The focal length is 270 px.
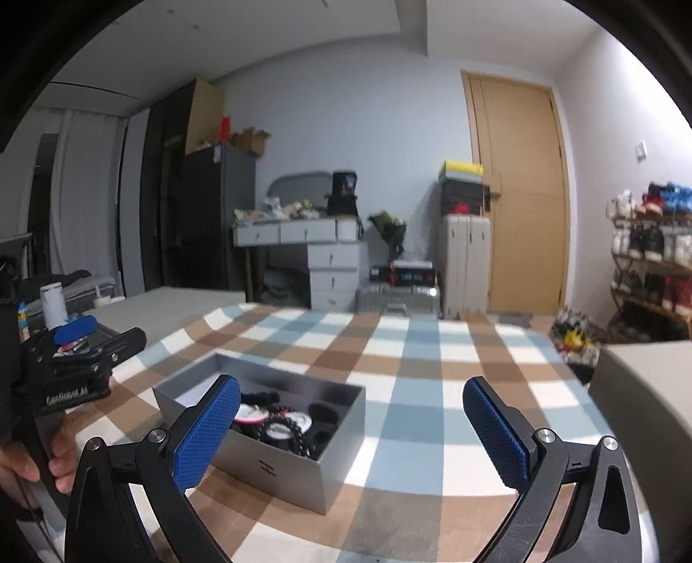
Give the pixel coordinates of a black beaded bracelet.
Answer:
(295, 431)

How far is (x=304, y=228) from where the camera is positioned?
1675mm

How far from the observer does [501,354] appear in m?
0.395

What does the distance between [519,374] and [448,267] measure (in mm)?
1266

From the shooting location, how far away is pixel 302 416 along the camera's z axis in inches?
8.83

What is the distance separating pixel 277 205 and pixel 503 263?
1812 millimetres

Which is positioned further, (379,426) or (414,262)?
(414,262)

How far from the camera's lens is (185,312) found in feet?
1.600

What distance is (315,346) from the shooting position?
17.93 inches

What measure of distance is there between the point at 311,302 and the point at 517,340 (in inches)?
59.23

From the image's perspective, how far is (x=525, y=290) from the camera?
189.5 cm

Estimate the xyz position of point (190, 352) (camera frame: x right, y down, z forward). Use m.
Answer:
(-0.292, 0.094, 0.410)

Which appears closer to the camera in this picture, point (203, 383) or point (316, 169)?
point (203, 383)

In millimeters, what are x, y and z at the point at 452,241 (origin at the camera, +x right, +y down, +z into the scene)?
(583, -342, 1471)

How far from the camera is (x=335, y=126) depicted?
1902 millimetres

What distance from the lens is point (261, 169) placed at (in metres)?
2.122

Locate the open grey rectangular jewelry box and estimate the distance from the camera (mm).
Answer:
(299, 470), 139 mm

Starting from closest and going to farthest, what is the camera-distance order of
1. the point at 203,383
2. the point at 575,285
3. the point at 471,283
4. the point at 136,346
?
1. the point at 136,346
2. the point at 203,383
3. the point at 471,283
4. the point at 575,285

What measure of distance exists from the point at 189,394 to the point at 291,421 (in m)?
0.124
